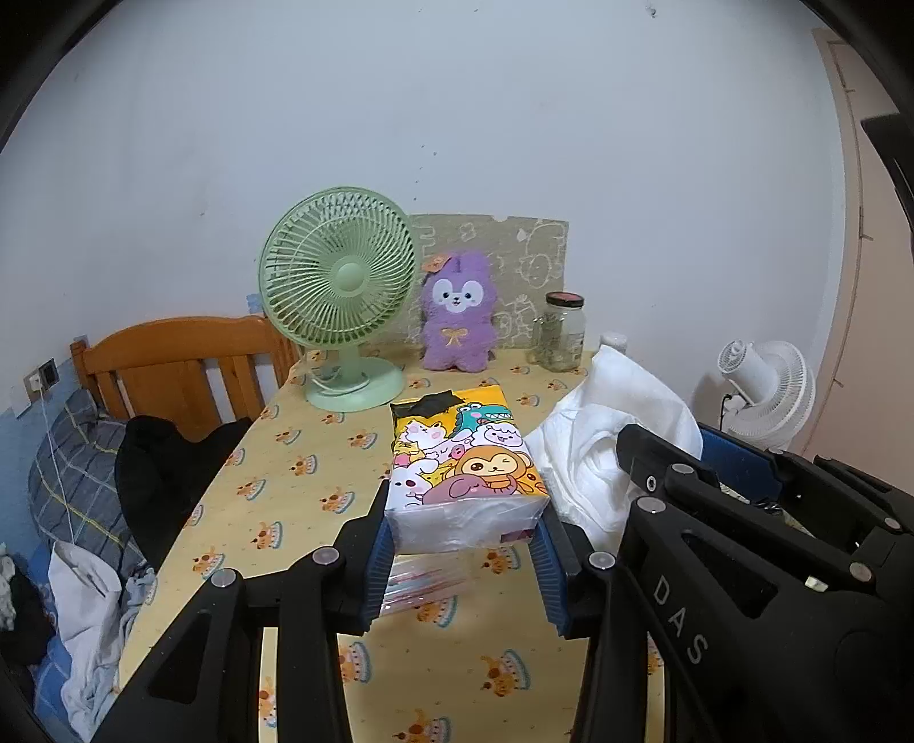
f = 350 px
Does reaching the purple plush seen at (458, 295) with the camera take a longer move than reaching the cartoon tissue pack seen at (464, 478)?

Yes.

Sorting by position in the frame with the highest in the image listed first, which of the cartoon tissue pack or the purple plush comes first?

The purple plush.

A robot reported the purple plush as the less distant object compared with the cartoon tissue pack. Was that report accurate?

No.

